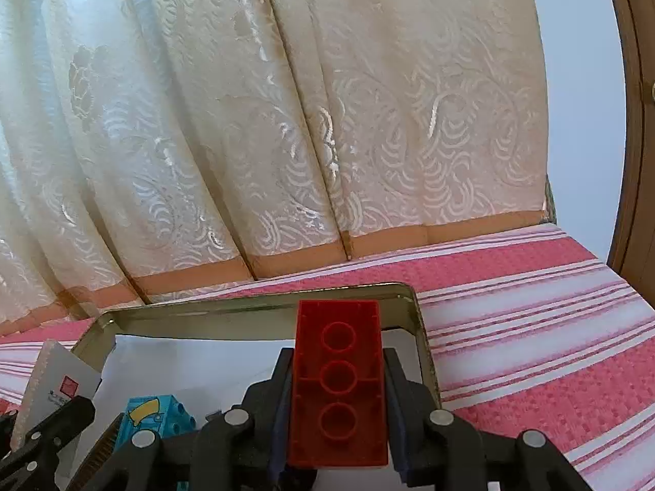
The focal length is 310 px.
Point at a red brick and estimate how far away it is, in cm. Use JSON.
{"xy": [337, 379], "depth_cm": 10.4}
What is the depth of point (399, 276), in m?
0.300
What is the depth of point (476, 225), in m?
0.327
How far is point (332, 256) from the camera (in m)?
0.330
